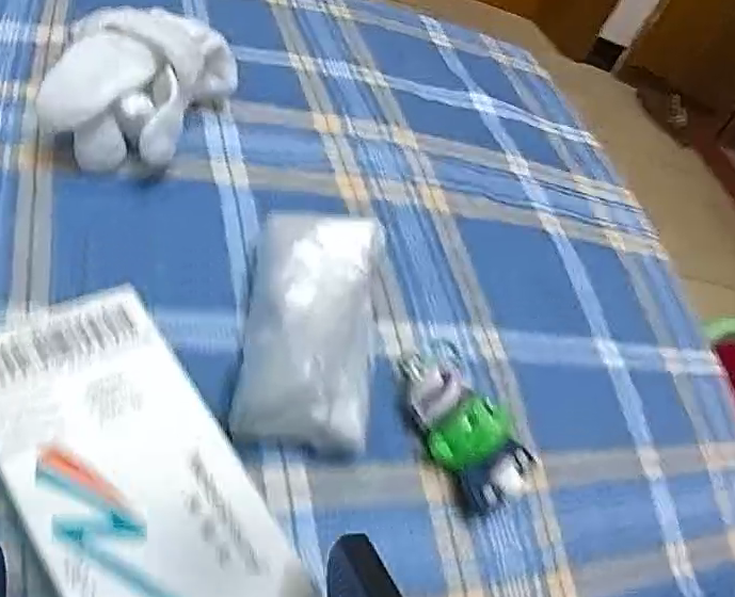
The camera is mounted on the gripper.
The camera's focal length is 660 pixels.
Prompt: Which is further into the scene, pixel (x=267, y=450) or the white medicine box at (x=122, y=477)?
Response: pixel (x=267, y=450)

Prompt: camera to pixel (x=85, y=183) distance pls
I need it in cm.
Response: 19.4 cm

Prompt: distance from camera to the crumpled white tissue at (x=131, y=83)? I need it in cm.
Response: 19.0 cm

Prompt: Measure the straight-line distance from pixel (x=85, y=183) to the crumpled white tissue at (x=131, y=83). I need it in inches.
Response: 1.4 in

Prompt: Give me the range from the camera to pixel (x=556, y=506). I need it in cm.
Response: 19.8 cm

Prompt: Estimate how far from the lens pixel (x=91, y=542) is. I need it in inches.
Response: 4.5 in

